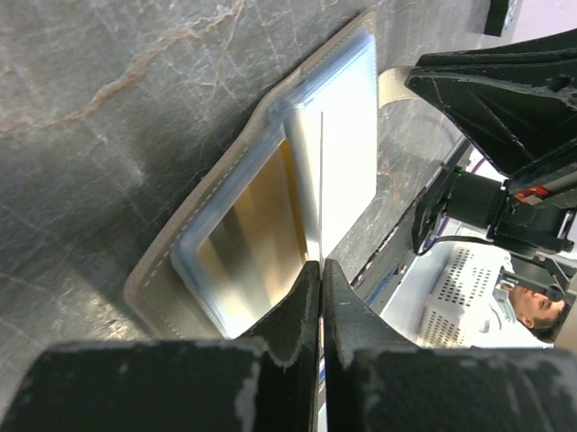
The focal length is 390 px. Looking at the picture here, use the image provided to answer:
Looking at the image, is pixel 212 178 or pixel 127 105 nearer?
pixel 127 105

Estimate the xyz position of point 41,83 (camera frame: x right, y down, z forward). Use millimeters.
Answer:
(-50, -27, 83)

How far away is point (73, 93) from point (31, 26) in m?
0.01

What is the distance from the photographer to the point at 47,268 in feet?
0.32

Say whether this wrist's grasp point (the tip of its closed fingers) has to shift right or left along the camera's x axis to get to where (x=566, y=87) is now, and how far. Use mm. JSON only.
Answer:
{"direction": "right", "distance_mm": 102}

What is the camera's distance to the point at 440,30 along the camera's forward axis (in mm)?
274

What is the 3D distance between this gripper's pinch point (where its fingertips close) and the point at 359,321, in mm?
64

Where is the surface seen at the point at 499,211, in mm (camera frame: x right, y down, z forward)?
(246, -6, 432)

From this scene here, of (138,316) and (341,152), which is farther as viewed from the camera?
(341,152)

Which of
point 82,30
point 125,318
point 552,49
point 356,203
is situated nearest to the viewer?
point 82,30

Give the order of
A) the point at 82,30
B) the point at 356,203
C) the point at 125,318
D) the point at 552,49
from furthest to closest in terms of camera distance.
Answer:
the point at 356,203, the point at 552,49, the point at 125,318, the point at 82,30

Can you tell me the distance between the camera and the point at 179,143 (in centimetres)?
11.7

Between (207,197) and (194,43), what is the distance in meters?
0.05

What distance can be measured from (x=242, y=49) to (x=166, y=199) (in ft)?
0.17

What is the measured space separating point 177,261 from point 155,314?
19mm

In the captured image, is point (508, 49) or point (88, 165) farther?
point (508, 49)

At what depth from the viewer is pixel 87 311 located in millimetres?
112

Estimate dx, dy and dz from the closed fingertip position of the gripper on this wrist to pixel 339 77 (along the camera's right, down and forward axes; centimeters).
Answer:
(0.8, -7.4, 0.5)

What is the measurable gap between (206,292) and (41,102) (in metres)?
0.07

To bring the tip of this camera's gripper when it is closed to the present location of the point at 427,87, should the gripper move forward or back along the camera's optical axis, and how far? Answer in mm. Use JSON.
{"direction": "forward", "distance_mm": 57}

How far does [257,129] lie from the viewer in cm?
13.9

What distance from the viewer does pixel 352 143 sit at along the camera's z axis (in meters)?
0.18

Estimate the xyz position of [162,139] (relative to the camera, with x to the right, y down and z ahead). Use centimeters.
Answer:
(-3.5, -2.1, 11.2)

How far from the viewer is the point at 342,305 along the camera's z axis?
0.309 feet

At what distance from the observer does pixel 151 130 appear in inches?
4.26

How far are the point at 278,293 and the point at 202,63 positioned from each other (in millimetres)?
99

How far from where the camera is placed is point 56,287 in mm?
102
